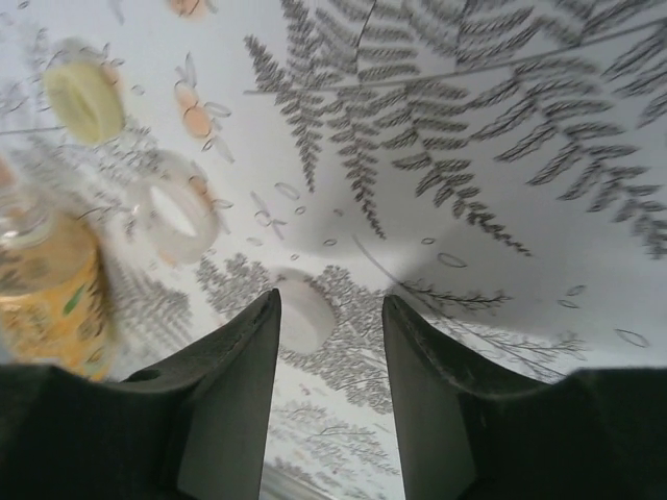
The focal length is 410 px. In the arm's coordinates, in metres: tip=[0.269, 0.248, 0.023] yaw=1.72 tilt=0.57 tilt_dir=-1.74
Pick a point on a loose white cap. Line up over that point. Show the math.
Loose white cap: at (304, 314)
Spot straight below the gripper: (345, 283)
Error right in the image ≈ -0.020 m
Error up in the image ≈ -0.029 m
Image right, in the arm's axes = (cos(yaw), sin(yaw)) = (cos(1.72), sin(1.72)) = (-0.149, 0.989)
Image up, in the arm's axes = (-sin(yaw), cos(yaw)) = (-0.989, -0.149)
Move = error right × image right + error up × image up = -0.020 × (-0.149, 0.989) + (-0.029) × (-0.989, -0.149) = (0.032, -0.015) m
New position = tip + move = (0.269, 0.248) + (0.032, -0.015) = (0.301, 0.233) m
Distance to move = √(0.032² + (-0.015)²) = 0.035 m
Lined up before the move (within 0.02 m)? 0.035 ≥ 0.02, so no
